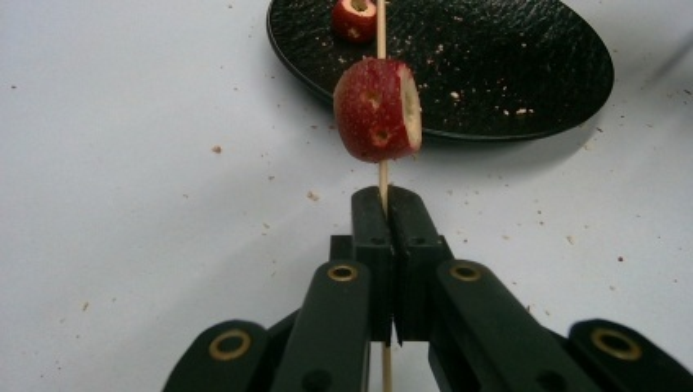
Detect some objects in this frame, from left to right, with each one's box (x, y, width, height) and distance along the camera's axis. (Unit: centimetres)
black plate: [266, 0, 349, 140]; 21.6 cm
red fruit piece: [333, 59, 89, 103]; 9.6 cm

